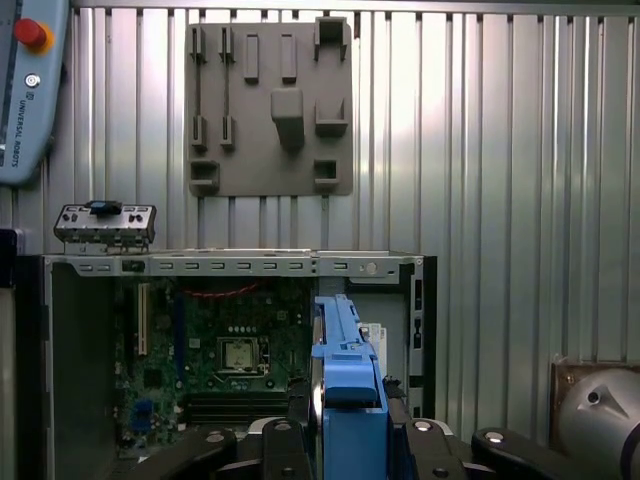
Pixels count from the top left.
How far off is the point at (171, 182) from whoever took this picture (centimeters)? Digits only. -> 50.6
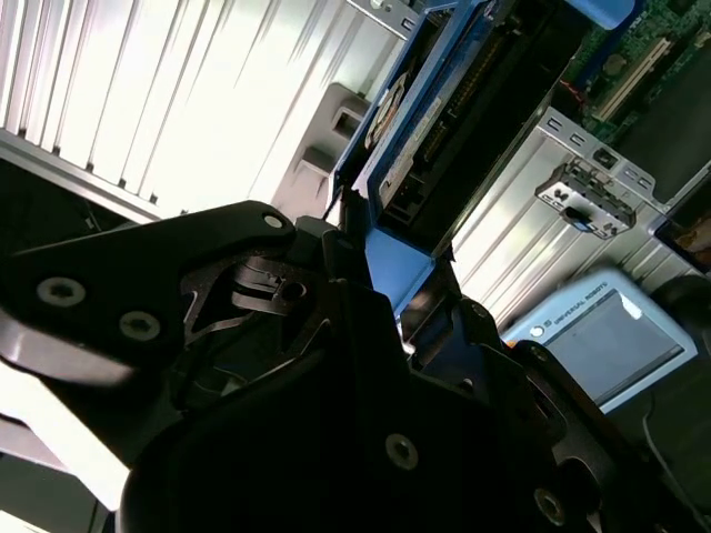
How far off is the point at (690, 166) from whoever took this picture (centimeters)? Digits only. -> 35.0
